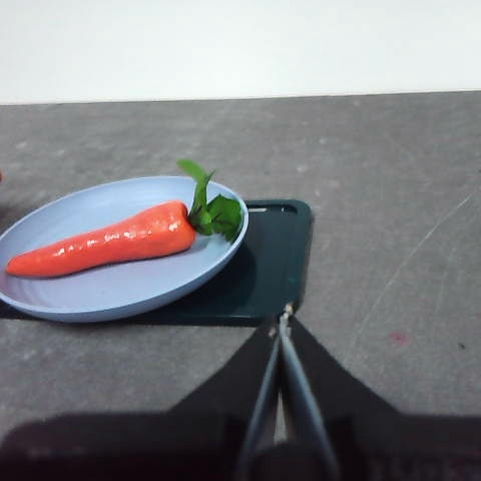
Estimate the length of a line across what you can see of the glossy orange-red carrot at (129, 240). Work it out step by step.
Real span ≈ 12.5 cm
Edge pixels: (25, 276), (188, 221)
Apparent span = √((188 − 25)² + (276 − 221)²) = 172 px
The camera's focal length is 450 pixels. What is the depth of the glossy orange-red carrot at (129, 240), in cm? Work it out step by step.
Depth = focal length × real span ÷ apparent span = 450 × 12.5 ÷ 172 = 32.7 cm
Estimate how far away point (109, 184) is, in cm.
42.8
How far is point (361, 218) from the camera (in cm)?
40.5
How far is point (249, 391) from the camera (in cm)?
8.6
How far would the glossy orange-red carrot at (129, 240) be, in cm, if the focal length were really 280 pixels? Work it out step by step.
Depth = focal length × real span ÷ apparent span = 280 × 12.5 ÷ 172 = 20.3 cm
